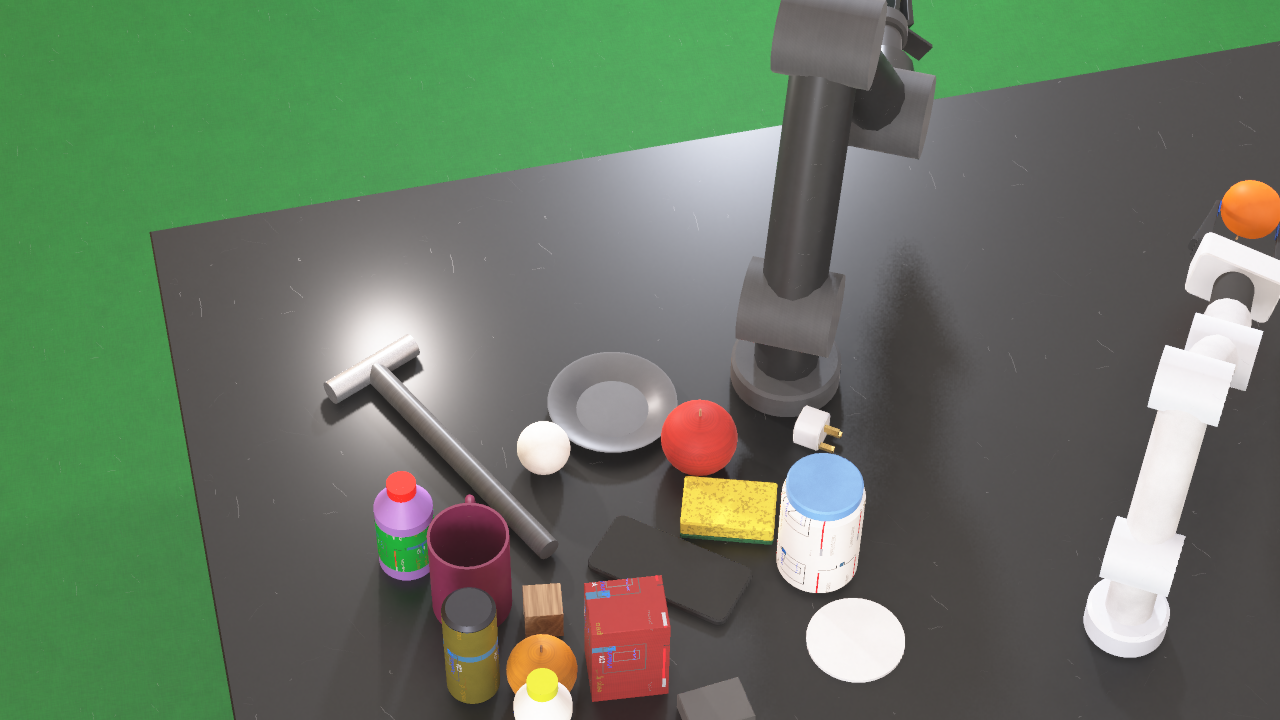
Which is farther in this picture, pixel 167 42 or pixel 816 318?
pixel 167 42

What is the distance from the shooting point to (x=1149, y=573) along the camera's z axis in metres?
2.57

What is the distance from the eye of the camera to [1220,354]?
2.58m

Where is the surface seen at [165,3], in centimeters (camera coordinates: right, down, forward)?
(-75.4, -56.6, 419.0)

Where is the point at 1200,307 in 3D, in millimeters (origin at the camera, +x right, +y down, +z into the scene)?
(631, -59, 2970)

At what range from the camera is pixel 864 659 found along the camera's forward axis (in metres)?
2.66

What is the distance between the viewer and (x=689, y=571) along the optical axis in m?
2.72

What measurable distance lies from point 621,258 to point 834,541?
20.52 inches

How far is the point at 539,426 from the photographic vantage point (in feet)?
9.12

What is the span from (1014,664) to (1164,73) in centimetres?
89.8

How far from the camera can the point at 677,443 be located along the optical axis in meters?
2.76

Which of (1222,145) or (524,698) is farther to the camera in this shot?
(1222,145)

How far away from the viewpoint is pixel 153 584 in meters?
3.47

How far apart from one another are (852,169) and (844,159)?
40.7 centimetres

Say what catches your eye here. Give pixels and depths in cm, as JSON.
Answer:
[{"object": "jar", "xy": [820, 523], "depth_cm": 261.9}, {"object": "hammer", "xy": [438, 436], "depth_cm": 280.8}]

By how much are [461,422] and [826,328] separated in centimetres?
41.1

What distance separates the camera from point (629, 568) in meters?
2.72

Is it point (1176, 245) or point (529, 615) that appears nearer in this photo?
point (529, 615)
